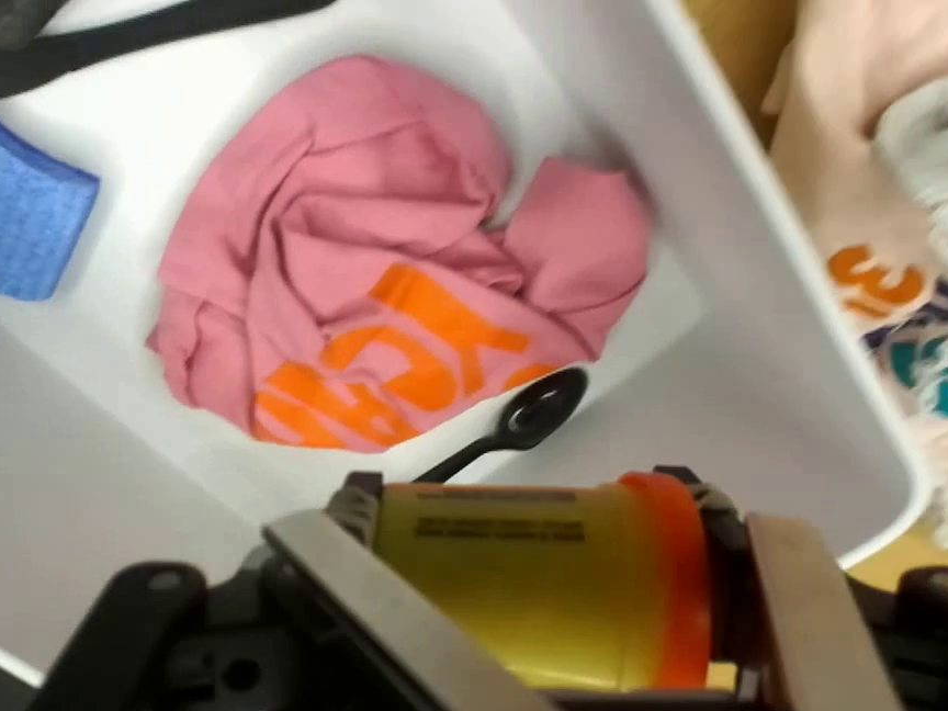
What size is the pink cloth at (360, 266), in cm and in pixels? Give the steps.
Real size ≈ 18.8 cm
Opposite edges: (198, 184), (557, 367)
Apparent size = √((557 − 198)² + (367 − 184)²) = 403 px
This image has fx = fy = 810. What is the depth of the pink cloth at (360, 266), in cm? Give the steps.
Distance from the camera = focal length × real size ÷ apparent size = 810 × 18.8 ÷ 403 = 37.8 cm
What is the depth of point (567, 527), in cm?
13.8
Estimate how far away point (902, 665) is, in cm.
11.5
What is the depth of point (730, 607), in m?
0.132
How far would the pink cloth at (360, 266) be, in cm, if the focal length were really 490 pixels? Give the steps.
Distance from the camera = focal length × real size ÷ apparent size = 490 × 18.8 ÷ 403 = 22.9 cm
